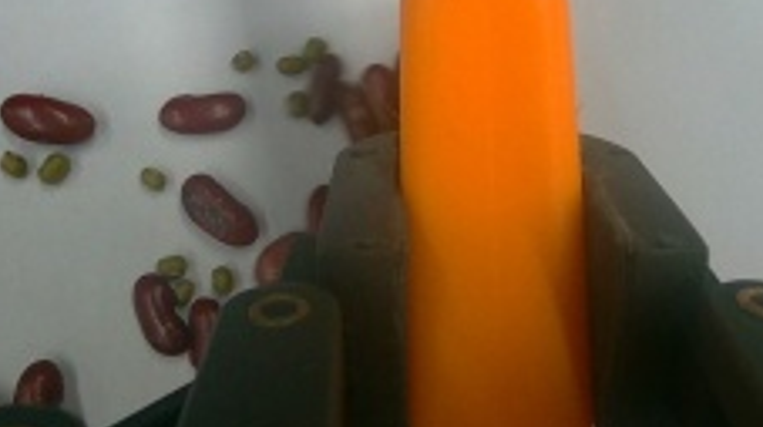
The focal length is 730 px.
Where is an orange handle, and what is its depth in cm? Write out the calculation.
Position in the image: (499, 354)
Endpoints: (407, 206), (578, 202)
Size in the image = sqrt((578 - 407)^2 + (206 - 202)^2) = 171 px
Physical size ≈ 2.0 cm
Distance = focal length * physical size / size in the image = 730 * 2.0 / 171 = 8.5 cm
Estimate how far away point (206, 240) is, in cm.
14.3
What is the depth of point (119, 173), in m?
0.141
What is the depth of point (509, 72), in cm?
8.0
